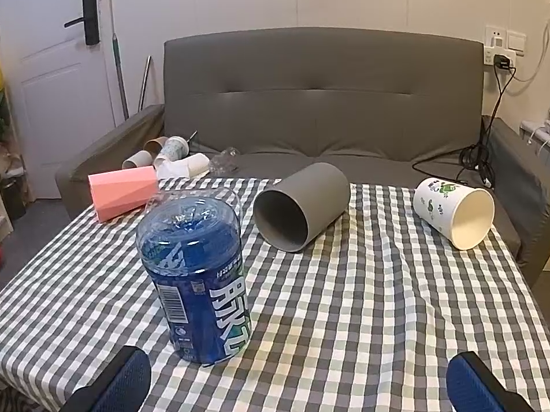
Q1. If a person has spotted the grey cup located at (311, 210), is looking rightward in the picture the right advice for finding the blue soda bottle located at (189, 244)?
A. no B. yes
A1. A

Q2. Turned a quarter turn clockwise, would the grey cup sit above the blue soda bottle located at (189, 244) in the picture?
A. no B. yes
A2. A

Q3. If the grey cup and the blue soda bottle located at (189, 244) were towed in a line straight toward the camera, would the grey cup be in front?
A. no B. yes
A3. A

